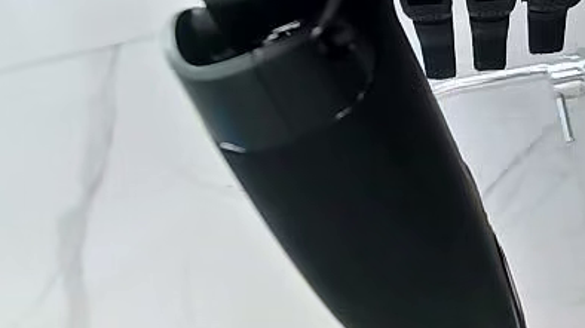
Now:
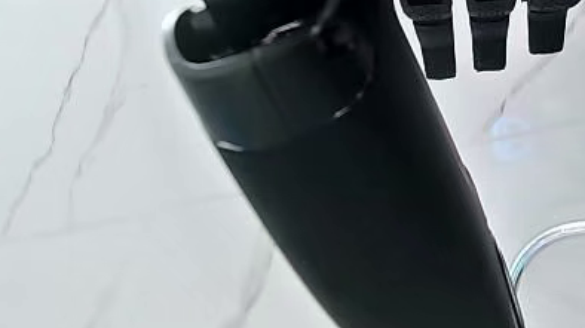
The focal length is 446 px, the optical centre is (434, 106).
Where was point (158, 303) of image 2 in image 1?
out of view
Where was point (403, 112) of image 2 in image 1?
on the gripper
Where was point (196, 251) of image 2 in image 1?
[14, 131]
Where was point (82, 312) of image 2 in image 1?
out of view
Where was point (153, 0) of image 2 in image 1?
out of view
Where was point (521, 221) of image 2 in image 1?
hidden
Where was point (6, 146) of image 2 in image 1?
out of view
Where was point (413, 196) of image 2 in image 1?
on the gripper
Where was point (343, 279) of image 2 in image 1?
on the gripper
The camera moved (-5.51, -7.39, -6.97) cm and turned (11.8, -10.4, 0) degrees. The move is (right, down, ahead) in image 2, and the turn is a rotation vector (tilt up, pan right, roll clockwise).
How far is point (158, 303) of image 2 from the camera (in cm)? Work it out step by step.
Match in image 1: out of view, so can't triangulate
Depth by eye ≈ 76.1 cm
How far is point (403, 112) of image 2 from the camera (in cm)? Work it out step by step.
Match in image 1: it moves with the camera, so can't triangulate
Depth by eye ≈ 6.4 cm
